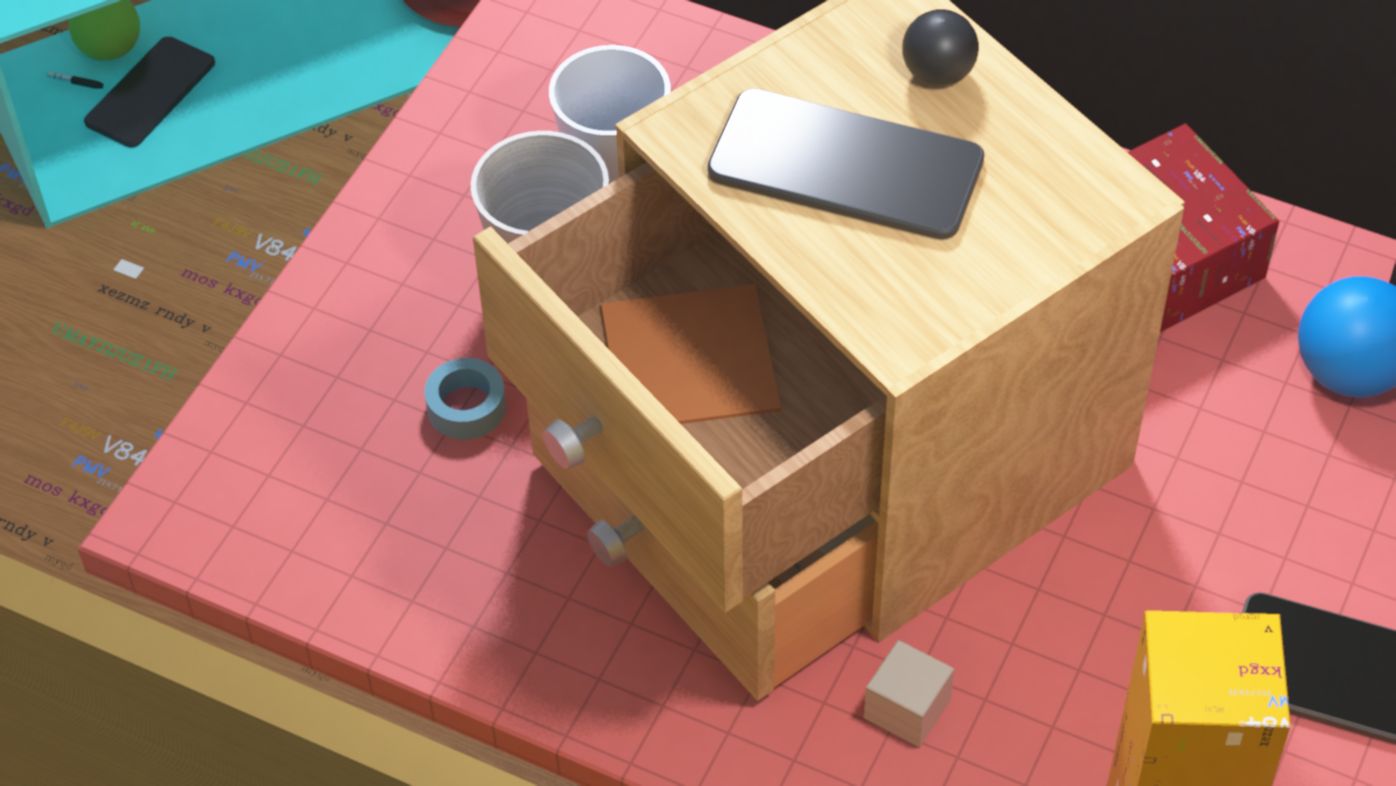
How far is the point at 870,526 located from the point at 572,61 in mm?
392

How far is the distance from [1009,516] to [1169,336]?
0.204 meters

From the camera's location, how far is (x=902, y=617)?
1.587 m

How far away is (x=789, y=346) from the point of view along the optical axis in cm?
155.9

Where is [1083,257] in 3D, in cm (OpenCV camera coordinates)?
(20.5, -7.2, 144.6)

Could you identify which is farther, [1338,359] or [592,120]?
[592,120]

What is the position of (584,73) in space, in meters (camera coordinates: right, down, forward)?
(-0.072, -0.205, 1.740)

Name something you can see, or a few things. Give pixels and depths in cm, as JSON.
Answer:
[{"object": "ball", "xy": [940, 47], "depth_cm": 148.8}]

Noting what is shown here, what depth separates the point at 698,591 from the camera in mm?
1543

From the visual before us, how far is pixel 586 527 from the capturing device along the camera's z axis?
5.380ft

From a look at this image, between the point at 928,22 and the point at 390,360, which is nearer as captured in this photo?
the point at 928,22

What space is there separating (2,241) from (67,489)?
1.129 feet

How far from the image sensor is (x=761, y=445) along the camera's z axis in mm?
1518

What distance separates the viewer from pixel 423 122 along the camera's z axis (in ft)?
6.027

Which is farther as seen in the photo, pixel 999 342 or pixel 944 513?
pixel 944 513

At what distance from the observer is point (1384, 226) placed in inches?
82.02

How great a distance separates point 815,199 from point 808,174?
1.8 cm

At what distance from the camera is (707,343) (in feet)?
5.108
